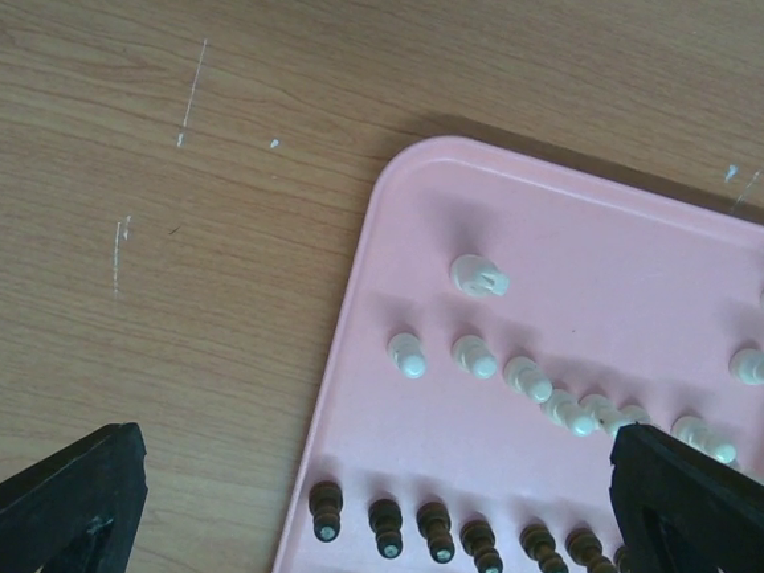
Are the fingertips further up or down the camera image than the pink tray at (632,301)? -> down
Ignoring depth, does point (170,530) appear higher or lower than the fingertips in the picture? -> lower
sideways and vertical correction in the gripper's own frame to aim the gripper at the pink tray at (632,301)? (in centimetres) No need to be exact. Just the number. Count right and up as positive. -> (+12, -4)
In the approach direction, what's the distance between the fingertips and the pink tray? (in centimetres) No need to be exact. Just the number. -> 14
